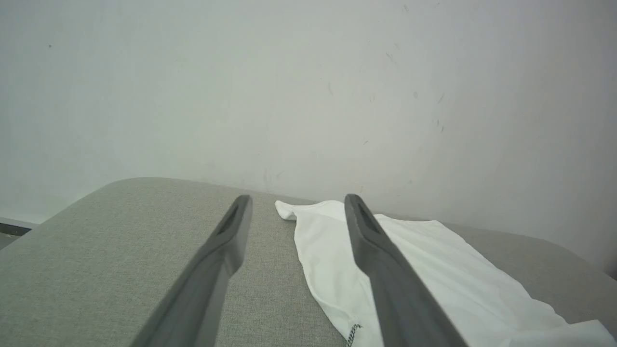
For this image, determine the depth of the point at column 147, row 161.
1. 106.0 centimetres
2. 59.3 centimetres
2.

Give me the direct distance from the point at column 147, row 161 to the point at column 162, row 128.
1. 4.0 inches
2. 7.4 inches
1.

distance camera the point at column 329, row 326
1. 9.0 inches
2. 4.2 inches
1.

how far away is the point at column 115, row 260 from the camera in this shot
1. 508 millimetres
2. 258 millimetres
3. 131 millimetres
2.

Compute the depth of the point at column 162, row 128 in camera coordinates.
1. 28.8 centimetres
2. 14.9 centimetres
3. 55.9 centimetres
3.

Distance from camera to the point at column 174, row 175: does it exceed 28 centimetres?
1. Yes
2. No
1.

